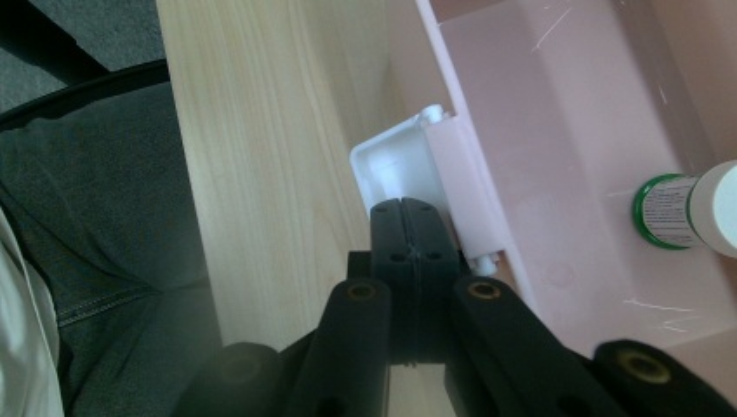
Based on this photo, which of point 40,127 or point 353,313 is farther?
point 40,127

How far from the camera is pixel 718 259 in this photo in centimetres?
19.4

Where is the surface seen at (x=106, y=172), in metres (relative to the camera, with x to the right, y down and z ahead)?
(-0.211, -0.028, 0.303)

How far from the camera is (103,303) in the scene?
0.306 meters

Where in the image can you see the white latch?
(391, 164)

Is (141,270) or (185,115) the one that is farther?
(141,270)

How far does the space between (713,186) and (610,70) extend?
0.285ft

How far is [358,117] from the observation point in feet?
0.718

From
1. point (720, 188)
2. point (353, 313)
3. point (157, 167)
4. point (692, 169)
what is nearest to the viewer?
point (353, 313)

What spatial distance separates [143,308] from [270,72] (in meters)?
0.239

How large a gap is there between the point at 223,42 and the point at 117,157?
5.91 inches

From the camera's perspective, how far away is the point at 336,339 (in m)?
0.060

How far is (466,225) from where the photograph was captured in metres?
0.073

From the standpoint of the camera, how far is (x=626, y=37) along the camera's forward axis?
0.204m

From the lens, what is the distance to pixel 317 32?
0.224m

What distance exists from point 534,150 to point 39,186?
36.5cm

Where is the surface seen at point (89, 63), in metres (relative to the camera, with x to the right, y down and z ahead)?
(-0.324, -0.168, 0.436)

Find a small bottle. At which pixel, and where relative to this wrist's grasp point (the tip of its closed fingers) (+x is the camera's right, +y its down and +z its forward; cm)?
(687, 209), offset (12.9, -0.6, 5.0)

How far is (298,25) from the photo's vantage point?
0.226 meters
